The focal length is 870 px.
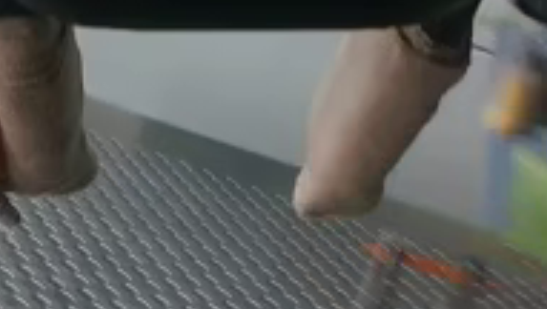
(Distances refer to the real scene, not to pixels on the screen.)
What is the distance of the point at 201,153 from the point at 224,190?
0.190 feet

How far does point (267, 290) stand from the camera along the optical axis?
21.99 inches

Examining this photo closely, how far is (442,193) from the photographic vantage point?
1094 mm

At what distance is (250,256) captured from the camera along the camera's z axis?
0.589 m

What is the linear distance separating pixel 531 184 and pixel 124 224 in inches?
14.05

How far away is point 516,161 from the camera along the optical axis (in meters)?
0.771

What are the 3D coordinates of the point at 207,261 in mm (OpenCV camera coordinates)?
(-43, 70, 568)

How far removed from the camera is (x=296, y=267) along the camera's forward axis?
1.948 ft

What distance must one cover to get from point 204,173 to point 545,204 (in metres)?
0.280

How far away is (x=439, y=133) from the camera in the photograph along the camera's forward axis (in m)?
1.067

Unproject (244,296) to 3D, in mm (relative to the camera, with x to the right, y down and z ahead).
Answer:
(-18, 88, 547)

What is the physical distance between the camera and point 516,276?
670 millimetres

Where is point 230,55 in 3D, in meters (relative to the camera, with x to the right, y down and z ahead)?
(-0.055, -0.128, 1.125)

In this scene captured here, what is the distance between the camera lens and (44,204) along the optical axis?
57.1 centimetres

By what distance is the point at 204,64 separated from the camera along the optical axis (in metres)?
1.136

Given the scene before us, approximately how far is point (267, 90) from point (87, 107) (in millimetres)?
432
